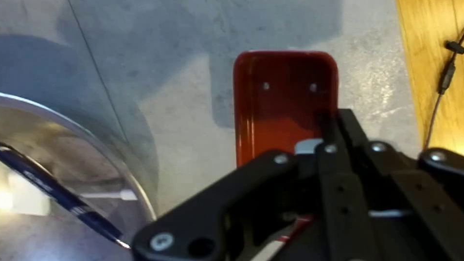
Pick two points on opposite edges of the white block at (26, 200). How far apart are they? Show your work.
True size ~ 3.6 cm
Endpoints: (9, 188), (46, 215)
Apparent size = sqrt((46 - 9)**2 + (215 - 188)**2) = 46 px
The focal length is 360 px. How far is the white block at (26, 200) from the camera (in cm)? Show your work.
Depth = focal length * true size / apparent size = 360 * 3.6 / 46 = 28.2 cm
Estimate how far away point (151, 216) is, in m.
0.213
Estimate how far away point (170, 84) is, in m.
0.270
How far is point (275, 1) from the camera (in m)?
0.249
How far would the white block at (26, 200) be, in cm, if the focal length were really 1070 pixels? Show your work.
Depth = focal length * true size / apparent size = 1070 * 3.6 / 46 = 83.7 cm
